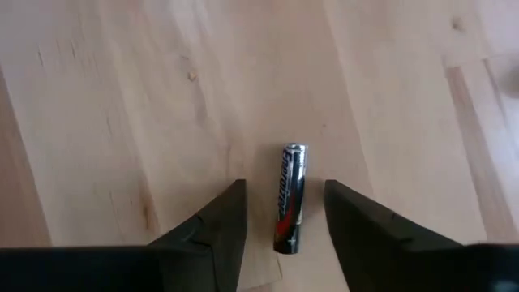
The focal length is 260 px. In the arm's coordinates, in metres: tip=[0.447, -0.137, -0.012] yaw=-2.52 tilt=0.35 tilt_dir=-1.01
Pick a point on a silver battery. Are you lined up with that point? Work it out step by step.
Silver battery: at (289, 199)
Going straight down, the gripper lands at: (290, 191)
Offset right in the image ≈ -0.002 m
Offset up in the image ≈ 0.000 m
Image right, in the arm's axes = (cos(yaw), sin(yaw)) = (cos(-2.52), sin(-2.52)) = (-0.813, -0.582)
Image up, in the arm's axes = (-sin(yaw), cos(yaw)) = (0.582, -0.813)
Move = offset right × image right + offset up × image up = -0.002 × (-0.813, -0.582) + 0.000 × (0.582, -0.813) = (0.002, 0.001) m
Target = tip + move = (0.447, -0.137) + (0.002, 0.001) = (0.449, -0.136) m
Length of the move = √(0.002² + 0.001²) = 0.002 m
Lined up (within 0.02 m)? 0.002 < 0.02, so yes
